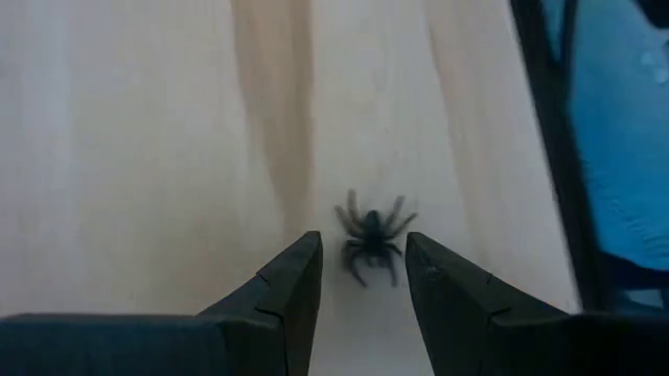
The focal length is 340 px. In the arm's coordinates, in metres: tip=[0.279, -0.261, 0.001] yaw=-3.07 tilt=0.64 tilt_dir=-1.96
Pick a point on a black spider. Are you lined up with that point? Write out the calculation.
Black spider: at (370, 239)
Spot straight below the gripper: (354, 251)
Error right in the image ≈ 0.006 m
Error up in the image ≈ 0.005 m
Image right, in the arm's axes = (cos(yaw), sin(yaw)) = (cos(-3.07), sin(-3.07)) = (-0.997, -0.072)
Image up, in the arm's axes = (-sin(yaw), cos(yaw)) = (0.072, -0.997)
Move = error right × image right + error up × image up = 0.006 × (-0.997, -0.072) + 0.005 × (0.072, -0.997) = (-0.006, -0.005) m
Goal = tip + move = (0.279, -0.261) + (-0.006, -0.005) = (0.273, -0.266) m
Length of the move = √((-0.006)² + (-0.005)²) = 0.008 m
Lined up (within 0.02 m)? 0.008 < 0.02, so yes
